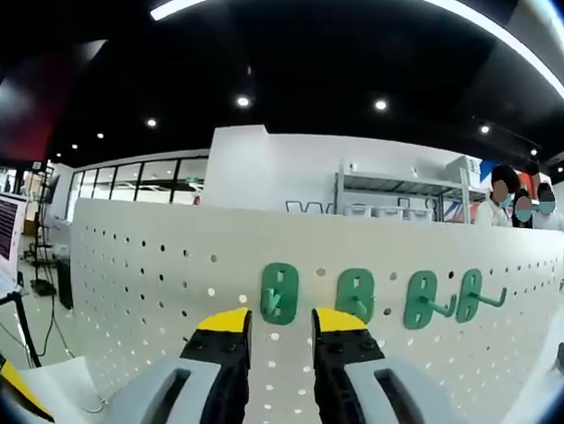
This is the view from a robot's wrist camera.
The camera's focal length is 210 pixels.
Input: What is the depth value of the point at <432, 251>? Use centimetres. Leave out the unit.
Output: 12.2
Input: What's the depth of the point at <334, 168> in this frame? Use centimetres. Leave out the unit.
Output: 260.6
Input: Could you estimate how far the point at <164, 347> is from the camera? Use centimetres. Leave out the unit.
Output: 14.6
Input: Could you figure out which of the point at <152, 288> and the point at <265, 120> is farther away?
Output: point at <265, 120>
